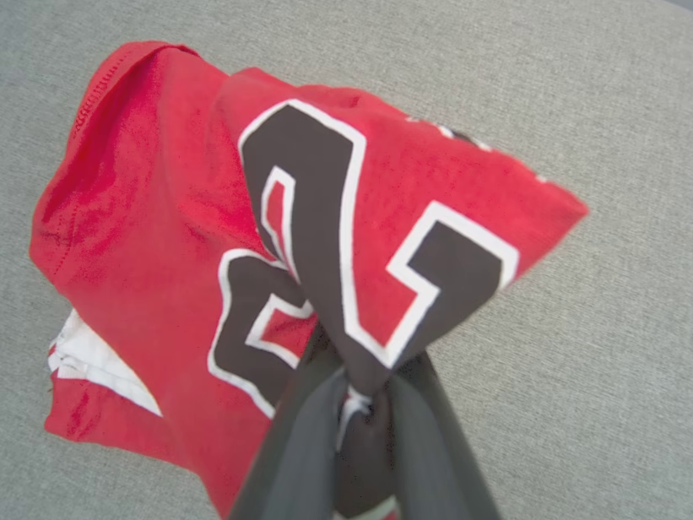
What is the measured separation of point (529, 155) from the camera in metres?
0.240

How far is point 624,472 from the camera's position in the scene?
0.655 feet

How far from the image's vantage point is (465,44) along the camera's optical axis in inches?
10.26

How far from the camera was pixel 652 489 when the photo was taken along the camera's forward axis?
198mm

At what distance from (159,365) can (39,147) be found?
0.544 feet

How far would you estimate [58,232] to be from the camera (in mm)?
175

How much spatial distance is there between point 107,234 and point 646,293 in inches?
10.53

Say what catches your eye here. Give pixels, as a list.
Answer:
- garment (147,213)

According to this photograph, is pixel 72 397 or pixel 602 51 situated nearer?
pixel 72 397

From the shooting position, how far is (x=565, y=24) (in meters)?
0.274

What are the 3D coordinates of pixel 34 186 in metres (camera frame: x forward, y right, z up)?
(0.225, -0.172, 0.040)

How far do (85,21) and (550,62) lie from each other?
0.959 ft

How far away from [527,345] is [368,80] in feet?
0.573

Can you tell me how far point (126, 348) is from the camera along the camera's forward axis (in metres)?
0.158

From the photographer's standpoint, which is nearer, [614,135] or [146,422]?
[146,422]

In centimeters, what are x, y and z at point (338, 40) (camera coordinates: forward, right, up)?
(25.5, -0.5, 13.6)

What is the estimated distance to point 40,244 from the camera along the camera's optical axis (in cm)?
17.9

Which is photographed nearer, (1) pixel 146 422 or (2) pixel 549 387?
(1) pixel 146 422
